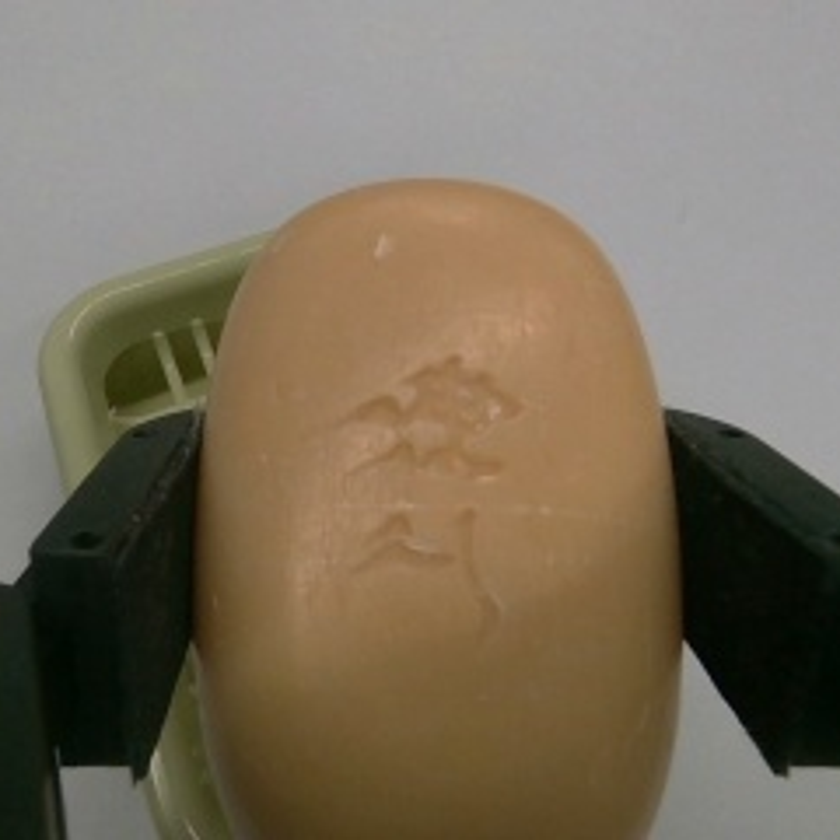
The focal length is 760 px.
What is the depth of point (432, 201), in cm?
9.0
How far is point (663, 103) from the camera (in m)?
0.232
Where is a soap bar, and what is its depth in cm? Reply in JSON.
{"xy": [442, 586], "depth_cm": 7.3}
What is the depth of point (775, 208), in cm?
21.3
